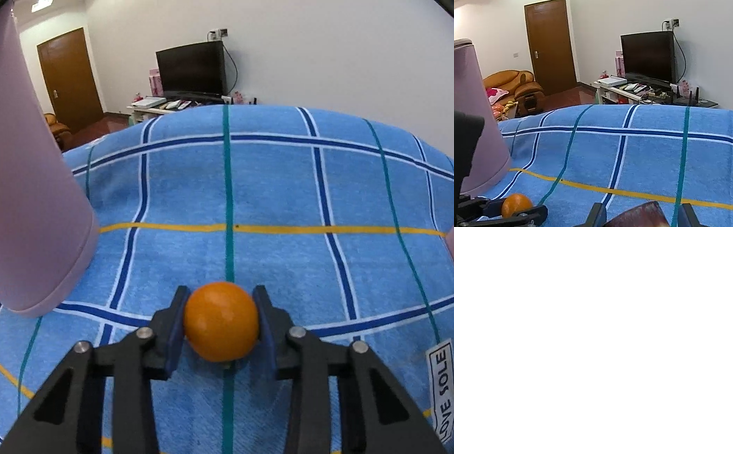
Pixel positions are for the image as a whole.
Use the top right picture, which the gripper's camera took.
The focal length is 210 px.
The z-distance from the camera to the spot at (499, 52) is three hundred ninety centimetres.
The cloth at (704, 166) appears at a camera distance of twenty centimetres.
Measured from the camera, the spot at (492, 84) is three hundred fifty centimetres away.
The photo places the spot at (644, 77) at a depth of one hundred ninety-two centimetres.
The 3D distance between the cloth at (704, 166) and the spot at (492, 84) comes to three hundred ninety-four centimetres.
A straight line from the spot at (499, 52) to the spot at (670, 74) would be three hundred sixty-five centimetres long.
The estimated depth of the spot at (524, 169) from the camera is thirty centimetres.
